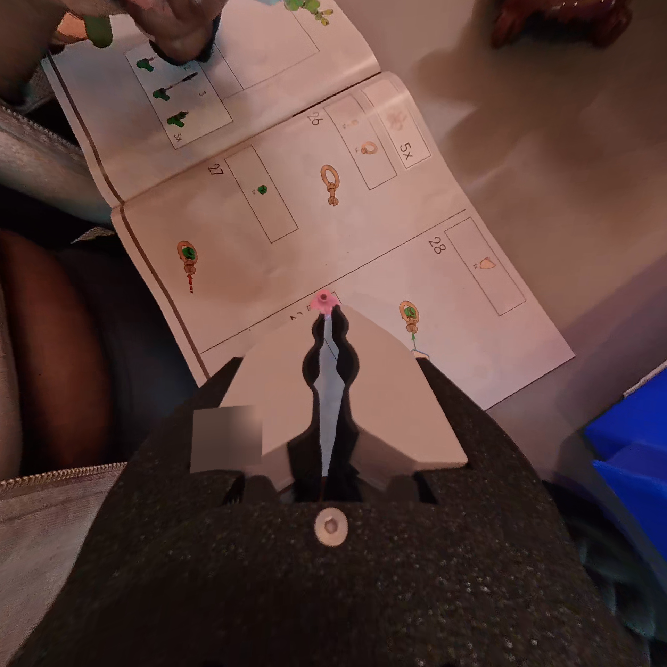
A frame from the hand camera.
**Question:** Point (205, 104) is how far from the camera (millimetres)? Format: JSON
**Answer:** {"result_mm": 167}

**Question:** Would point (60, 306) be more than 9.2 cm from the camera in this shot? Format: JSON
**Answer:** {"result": true}

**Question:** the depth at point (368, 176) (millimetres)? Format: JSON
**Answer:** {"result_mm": 159}

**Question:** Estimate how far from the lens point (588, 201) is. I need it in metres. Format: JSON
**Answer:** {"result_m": 0.155}

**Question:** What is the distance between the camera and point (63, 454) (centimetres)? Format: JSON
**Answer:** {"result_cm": 14.8}

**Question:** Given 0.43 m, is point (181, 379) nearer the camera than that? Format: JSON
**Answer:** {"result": true}

